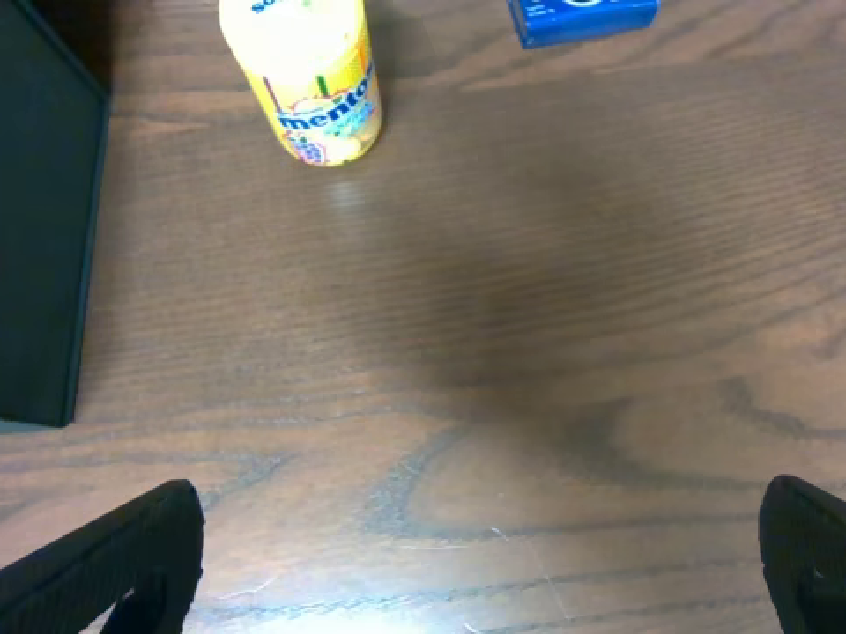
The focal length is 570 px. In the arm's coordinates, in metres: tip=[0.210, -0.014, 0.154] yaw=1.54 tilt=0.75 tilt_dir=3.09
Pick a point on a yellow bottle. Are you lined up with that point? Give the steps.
Yellow bottle: at (307, 80)
Spot straight below the gripper: (464, 512)
Error right in the picture ≈ -0.067 m
Error up in the picture ≈ 0.166 m
Picture right, in the arm's axes = (cos(yaw), sin(yaw)) = (cos(1.54), sin(1.54)) = (0.031, 1.000)
Picture up, in the arm's axes = (-sin(yaw), cos(yaw)) = (-1.000, 0.031)
Move = error right × picture right + error up × picture up = -0.067 × (0.031, 1.000) + 0.166 × (-1.000, 0.031) = (-0.168, -0.062) m
Goal = tip + move = (0.210, -0.014) + (-0.168, -0.062) = (0.042, -0.076) m
Length of the move = √((-0.168)² + (-0.062)²) = 0.179 m
Lined up (within 0.02 m)? 0.179 ≥ 0.02, so no
